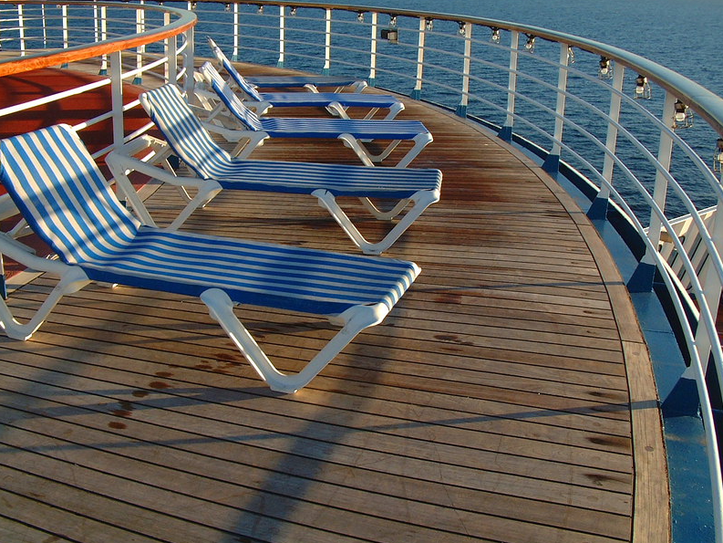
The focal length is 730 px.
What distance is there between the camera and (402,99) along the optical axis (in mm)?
7467

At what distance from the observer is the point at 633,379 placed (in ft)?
7.67

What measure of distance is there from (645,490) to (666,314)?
1.20m

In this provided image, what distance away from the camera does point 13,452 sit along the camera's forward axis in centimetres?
193

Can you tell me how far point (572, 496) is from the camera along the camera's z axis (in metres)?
1.81

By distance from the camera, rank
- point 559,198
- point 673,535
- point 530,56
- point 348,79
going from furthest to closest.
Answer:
point 348,79 → point 530,56 → point 559,198 → point 673,535

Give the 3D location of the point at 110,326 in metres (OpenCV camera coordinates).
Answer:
(-0.91, 0.20, 2.65)

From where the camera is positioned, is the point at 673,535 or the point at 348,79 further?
the point at 348,79

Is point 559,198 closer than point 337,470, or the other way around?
point 337,470

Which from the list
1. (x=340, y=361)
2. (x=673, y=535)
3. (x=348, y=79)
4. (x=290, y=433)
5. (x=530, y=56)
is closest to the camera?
(x=673, y=535)

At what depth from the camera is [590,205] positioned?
4183mm

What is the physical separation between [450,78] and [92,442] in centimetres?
2757

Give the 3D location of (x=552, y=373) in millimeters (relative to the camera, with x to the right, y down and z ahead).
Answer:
(617, 330, 2378)

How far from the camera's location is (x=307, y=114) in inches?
261

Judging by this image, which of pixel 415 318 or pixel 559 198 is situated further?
pixel 559 198

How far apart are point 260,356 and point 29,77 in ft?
22.8

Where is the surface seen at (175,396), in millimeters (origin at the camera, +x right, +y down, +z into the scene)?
(-565, 380, 2221)

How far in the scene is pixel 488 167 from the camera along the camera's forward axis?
16.4 feet

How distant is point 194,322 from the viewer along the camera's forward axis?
8.84 feet

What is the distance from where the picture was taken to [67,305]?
2.82 meters

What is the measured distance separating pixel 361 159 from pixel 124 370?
2.43 m

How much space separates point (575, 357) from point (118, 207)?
1.78m

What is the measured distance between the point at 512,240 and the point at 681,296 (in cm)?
98
